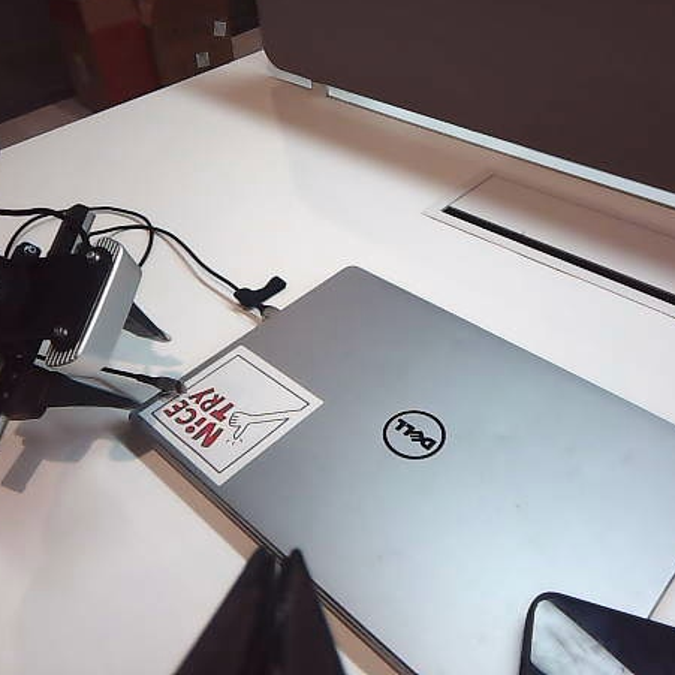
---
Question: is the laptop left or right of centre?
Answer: right

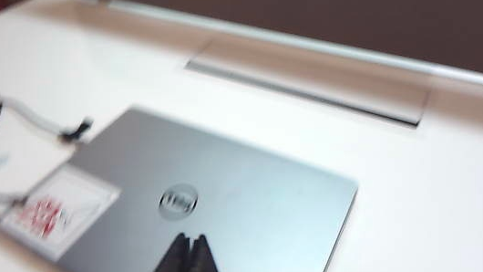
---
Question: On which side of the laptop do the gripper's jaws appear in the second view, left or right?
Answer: right

